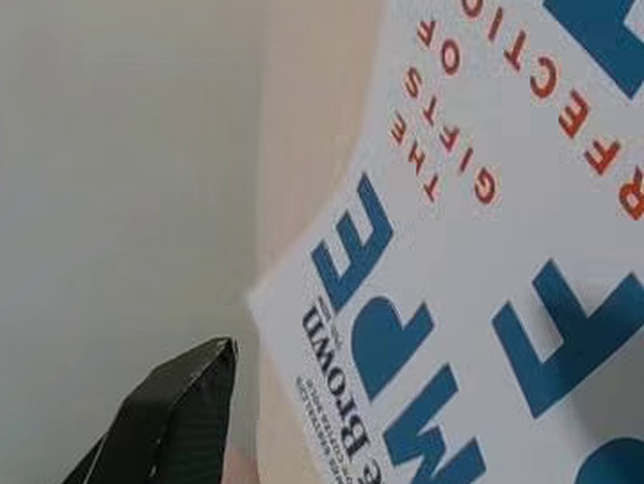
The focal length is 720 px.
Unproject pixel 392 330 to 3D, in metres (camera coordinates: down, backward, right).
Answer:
(0.023, -0.185, 0.018)

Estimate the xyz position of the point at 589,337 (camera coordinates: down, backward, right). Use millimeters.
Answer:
(16, -118, 45)

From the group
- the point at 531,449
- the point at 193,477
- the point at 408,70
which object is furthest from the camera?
the point at 408,70

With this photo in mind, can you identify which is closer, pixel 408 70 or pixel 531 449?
pixel 531 449

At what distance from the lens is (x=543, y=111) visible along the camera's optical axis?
124 mm

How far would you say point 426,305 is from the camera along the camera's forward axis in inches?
6.64

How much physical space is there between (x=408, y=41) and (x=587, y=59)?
6.7cm

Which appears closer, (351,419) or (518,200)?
(518,200)

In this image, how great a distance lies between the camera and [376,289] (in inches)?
7.65

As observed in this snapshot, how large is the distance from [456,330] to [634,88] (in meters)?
0.069

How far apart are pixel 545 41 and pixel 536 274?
4.1cm

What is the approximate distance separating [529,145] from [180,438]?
81mm

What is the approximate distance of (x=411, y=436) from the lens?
175mm

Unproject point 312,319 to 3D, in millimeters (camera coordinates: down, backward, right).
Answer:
(25, -235, -3)

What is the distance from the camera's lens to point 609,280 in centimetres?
11.4

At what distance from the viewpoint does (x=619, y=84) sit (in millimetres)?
106

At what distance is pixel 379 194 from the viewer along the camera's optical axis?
19.2cm

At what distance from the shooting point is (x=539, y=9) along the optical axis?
0.397 ft

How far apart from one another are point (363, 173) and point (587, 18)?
0.097m

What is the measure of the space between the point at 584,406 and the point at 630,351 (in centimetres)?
1.5

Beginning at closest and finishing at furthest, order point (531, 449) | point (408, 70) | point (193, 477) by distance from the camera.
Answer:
point (193, 477) < point (531, 449) < point (408, 70)

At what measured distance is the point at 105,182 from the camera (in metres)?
0.831

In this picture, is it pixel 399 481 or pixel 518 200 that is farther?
pixel 399 481
